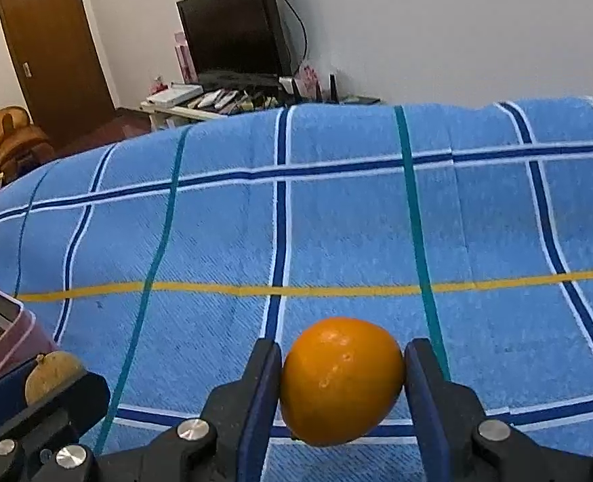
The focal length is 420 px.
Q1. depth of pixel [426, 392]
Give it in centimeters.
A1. Approx. 9 cm.

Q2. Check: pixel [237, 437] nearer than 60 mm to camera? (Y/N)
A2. N.

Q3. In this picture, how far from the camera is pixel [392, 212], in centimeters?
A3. Approx. 23 cm.

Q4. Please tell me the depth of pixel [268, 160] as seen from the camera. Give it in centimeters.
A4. Approx. 26 cm.

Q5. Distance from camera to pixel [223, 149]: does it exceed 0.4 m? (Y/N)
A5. N.

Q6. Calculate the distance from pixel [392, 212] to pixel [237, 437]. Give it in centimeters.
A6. Approx. 17 cm.

